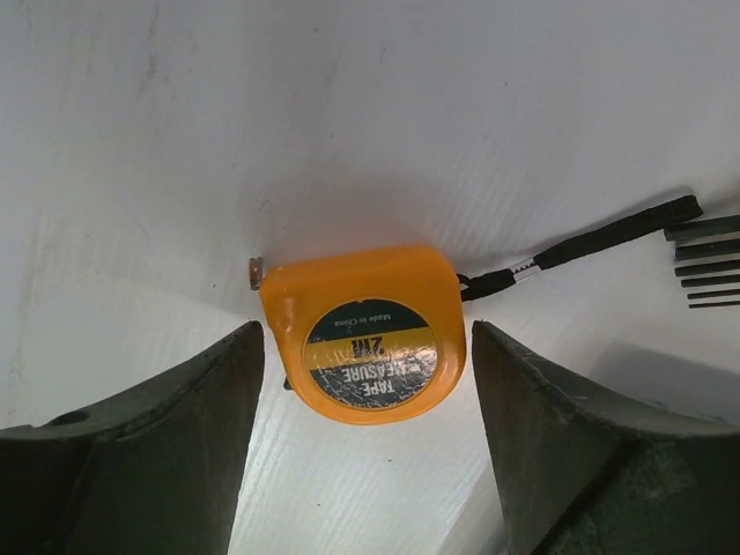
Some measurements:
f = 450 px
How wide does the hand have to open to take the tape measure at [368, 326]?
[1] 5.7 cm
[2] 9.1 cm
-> 1
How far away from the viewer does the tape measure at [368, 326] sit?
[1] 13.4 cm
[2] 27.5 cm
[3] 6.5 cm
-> 1
